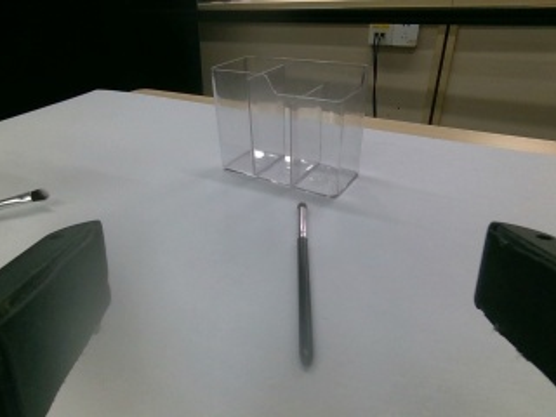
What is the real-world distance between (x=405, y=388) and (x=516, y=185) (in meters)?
0.242

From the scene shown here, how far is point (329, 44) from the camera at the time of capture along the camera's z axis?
1520mm

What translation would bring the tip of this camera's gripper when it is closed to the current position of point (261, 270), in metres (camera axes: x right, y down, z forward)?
(-0.014, 0.035, 0.140)

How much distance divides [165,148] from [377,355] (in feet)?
1.099

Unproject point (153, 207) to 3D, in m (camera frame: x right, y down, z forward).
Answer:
(-0.108, -0.001, 0.324)

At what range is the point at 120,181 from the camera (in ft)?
1.207

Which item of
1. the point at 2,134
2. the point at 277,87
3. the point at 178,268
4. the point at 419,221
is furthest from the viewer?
the point at 2,134

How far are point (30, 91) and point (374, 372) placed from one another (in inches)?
48.76

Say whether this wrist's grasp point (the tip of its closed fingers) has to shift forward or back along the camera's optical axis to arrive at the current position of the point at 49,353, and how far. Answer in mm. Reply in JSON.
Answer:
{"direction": "back", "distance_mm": 50}

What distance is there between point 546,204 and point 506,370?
181 mm

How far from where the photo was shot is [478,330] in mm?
207

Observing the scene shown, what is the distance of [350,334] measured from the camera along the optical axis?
0.207m

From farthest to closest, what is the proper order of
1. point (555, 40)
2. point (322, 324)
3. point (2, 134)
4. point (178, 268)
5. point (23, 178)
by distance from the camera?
point (555, 40), point (2, 134), point (23, 178), point (178, 268), point (322, 324)

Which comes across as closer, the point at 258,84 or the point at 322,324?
the point at 322,324

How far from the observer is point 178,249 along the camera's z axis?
10.80 inches

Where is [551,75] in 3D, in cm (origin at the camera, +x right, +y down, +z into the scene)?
(87.8, -42.8, 125.4)

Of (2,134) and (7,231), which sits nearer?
(7,231)

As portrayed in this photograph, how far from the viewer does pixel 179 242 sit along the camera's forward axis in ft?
0.922

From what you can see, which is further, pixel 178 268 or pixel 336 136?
pixel 336 136

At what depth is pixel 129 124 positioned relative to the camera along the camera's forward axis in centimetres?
51.6

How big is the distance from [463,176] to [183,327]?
11.15 inches

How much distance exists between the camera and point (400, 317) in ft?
0.709

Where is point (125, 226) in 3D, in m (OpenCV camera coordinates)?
(-0.124, 0.015, 0.300)

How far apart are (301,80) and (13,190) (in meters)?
0.302

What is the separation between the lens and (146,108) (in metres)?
0.570

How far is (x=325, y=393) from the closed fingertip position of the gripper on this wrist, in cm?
10.6

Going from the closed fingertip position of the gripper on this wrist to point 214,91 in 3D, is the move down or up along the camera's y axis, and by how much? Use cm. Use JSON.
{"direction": "up", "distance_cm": 11.3}
